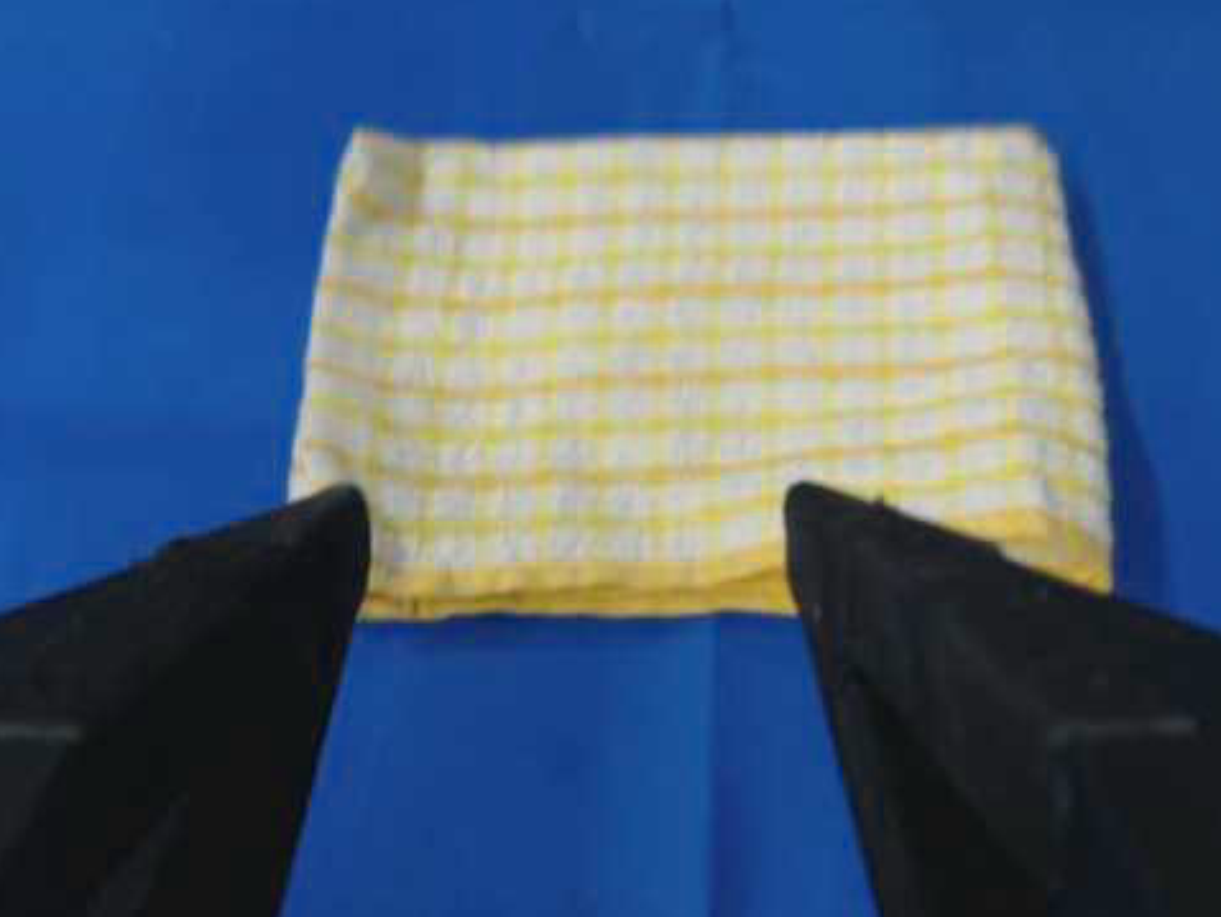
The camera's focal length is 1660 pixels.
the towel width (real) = 18.0 centimeters
